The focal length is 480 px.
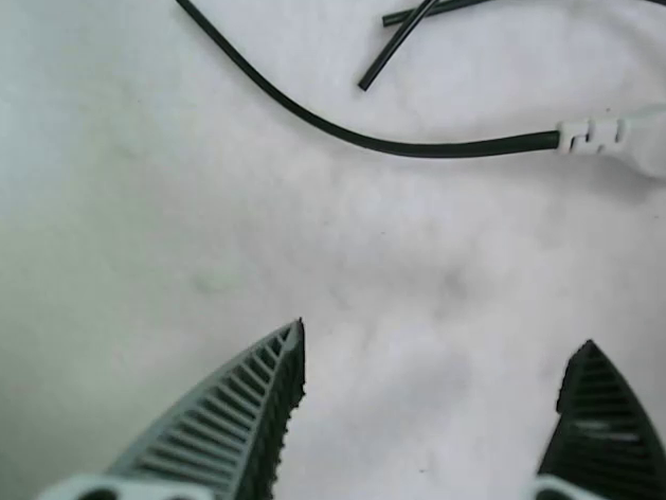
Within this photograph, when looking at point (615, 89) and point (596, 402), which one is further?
point (615, 89)

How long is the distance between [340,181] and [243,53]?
4.6 cm

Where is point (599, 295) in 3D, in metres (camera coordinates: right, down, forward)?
(0.074, 0.012, 0.136)

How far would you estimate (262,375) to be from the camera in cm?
10.6

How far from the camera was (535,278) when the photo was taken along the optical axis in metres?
0.137

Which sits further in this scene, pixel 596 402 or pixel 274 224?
pixel 274 224

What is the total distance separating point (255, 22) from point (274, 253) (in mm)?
66

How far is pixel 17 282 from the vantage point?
14.5cm

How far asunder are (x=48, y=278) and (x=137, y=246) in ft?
0.097

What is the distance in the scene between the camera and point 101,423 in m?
0.146

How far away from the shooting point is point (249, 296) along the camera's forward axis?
141 millimetres

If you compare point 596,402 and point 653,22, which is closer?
point 596,402

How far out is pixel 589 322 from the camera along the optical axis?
13.7 cm

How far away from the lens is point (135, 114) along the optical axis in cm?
14.0

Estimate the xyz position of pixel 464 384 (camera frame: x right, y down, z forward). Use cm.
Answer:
(3.7, 3.8, 13.9)

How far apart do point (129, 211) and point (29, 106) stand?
1.72 inches

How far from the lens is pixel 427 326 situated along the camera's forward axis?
0.139 metres

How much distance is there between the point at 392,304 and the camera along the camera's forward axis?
0.456 feet

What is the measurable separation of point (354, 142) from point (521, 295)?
0.064 metres

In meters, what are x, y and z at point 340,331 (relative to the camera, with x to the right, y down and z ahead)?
(0.002, 0.024, 0.140)

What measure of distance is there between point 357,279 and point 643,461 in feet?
0.254
